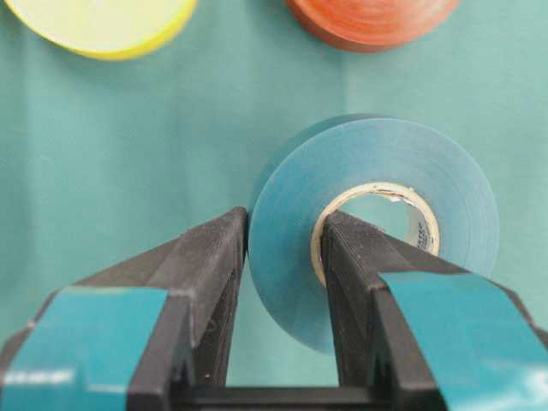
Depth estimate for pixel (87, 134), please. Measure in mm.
The camera is 221 millimetres from pixel (87, 134).
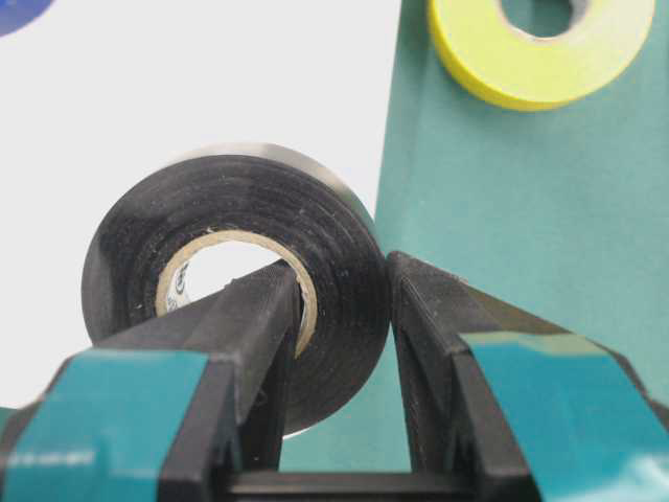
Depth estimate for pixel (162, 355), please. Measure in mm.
The camera is 92 millimetres from pixel (162, 355).
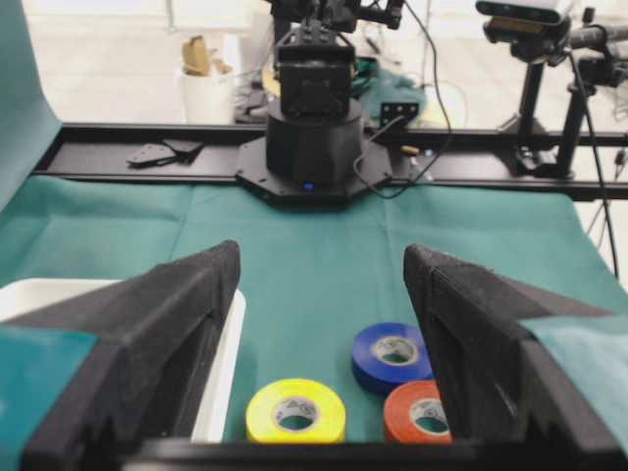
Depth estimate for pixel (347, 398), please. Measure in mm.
The camera is 500 millimetres from pixel (347, 398).
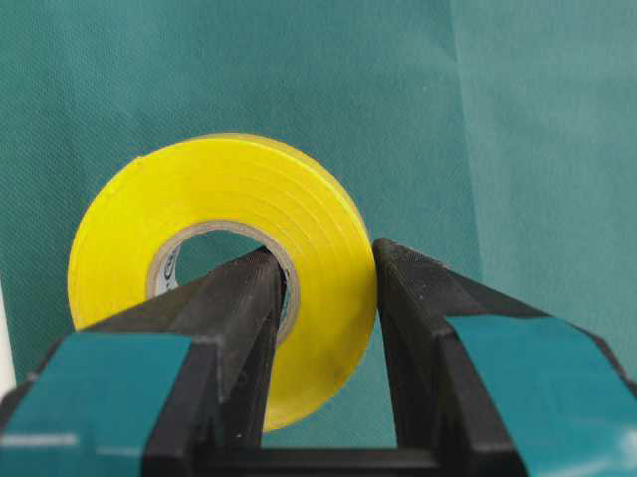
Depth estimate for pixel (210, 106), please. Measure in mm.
The camera is 213 millimetres from pixel (210, 106).
